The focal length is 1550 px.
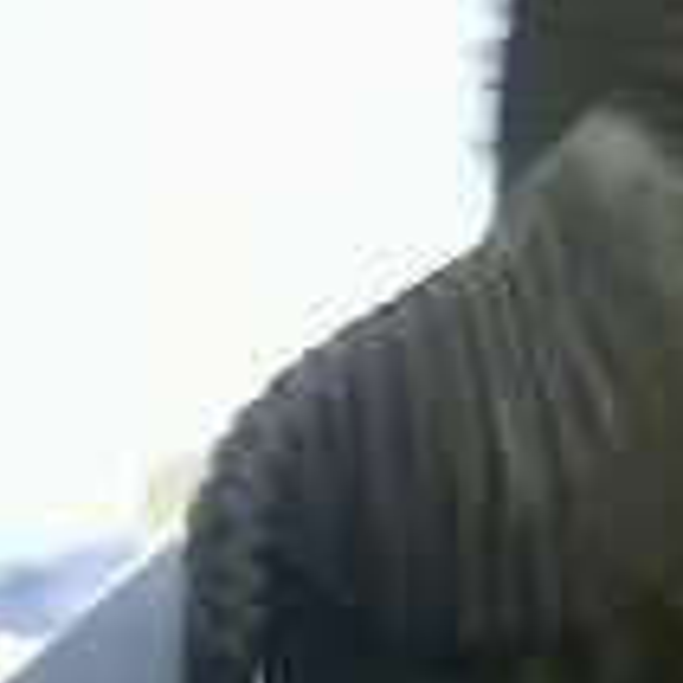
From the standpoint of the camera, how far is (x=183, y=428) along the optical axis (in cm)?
33.4

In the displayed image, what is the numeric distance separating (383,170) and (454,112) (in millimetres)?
26

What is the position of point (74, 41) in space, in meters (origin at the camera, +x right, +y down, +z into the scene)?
(-0.058, -0.066, 0.335)

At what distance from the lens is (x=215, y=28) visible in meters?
0.352

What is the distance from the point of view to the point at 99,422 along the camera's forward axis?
0.327 metres

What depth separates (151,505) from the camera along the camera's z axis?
326mm

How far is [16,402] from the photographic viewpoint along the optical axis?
0.320 meters

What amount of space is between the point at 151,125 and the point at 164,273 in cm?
3.4

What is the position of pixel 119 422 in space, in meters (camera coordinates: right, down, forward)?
(-0.047, 0.017, 0.328)

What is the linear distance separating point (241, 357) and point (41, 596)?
0.227 feet

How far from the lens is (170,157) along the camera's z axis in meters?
0.343

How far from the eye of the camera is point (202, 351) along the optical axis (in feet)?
1.114

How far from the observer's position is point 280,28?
36.0cm

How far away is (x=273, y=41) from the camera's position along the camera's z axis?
0.359 m

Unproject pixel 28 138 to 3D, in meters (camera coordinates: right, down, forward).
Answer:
(-0.067, -0.044, 0.329)

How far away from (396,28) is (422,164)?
0.034m
